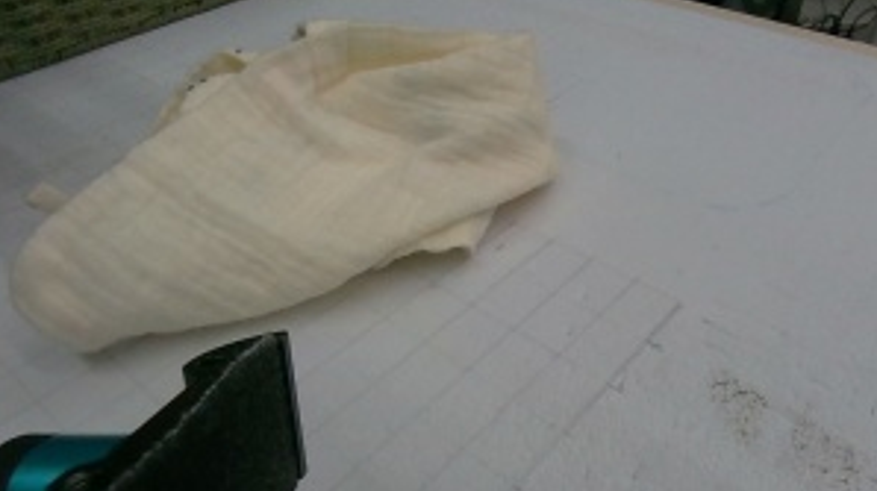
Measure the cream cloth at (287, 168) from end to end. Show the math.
True size ≈ 18.8 cm
Edges: (20, 254), (539, 89)
Size in the image = √((539 - 20)² + (254 - 89)²) = 545 px
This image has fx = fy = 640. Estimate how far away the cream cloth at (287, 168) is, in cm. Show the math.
Depth = focal length × true size / size in the image = 640 × 18.8 / 545 = 22.1 cm
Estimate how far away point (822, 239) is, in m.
0.258
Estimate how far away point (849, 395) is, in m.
0.202
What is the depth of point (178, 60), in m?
0.382
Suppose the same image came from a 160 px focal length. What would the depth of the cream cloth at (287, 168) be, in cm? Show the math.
Depth = focal length × true size / size in the image = 160 × 18.8 / 545 = 5.5 cm
